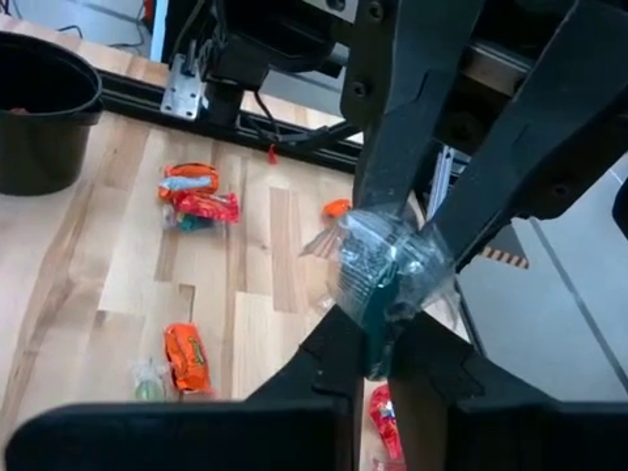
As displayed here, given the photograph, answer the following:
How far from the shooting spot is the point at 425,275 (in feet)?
0.250

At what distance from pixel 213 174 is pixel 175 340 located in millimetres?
249

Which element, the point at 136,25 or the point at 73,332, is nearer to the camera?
the point at 73,332

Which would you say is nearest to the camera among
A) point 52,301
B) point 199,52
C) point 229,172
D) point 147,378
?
point 147,378

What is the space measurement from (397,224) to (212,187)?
0.492 m

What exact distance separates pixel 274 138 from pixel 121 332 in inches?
15.42

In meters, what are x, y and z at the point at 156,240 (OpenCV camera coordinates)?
(-0.179, 0.005, 0.491)

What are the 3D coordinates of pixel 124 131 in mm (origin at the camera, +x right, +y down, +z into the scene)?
(-260, -143, 597)

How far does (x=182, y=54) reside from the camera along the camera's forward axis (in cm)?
72.5

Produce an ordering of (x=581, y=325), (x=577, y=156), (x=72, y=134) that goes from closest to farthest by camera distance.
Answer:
(x=577, y=156), (x=72, y=134), (x=581, y=325)

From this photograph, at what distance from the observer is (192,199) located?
51.2cm

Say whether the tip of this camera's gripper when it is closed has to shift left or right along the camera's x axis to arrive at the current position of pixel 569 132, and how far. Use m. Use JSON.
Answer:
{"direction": "right", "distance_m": 0.038}

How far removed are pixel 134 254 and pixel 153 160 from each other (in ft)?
0.542

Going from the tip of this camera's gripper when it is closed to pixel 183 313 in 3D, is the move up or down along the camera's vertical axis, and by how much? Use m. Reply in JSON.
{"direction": "down", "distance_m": 0.060}

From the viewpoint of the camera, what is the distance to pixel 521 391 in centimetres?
5.9

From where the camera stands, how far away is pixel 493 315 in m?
2.041

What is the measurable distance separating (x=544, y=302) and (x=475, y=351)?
2.556 m

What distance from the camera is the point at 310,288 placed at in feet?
1.723

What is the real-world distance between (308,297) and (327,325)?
1.417ft

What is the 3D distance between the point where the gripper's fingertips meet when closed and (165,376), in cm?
33.4

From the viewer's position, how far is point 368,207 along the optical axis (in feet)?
0.283

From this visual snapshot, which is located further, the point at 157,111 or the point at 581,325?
the point at 581,325

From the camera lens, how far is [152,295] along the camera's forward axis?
443mm

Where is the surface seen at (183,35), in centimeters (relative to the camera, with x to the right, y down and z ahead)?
(-21.0, -32.2, 69.5)

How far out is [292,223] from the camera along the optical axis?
1.949ft

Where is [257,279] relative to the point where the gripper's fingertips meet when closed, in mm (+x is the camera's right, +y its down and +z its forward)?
(-83, 32, 396)

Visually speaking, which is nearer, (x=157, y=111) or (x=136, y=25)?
(x=157, y=111)
